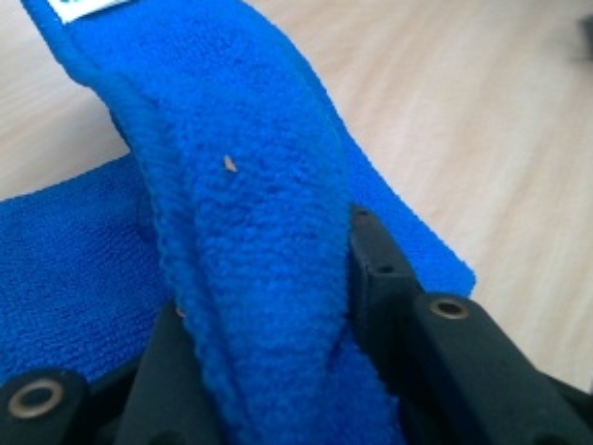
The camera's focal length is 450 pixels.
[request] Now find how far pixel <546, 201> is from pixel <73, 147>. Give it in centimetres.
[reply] ~17.8 centimeters
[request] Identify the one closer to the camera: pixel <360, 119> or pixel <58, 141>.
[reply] It looks like pixel <58, 141> is nearer.
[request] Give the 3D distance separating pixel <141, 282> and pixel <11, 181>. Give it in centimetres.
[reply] My estimate is 7.7 centimeters.
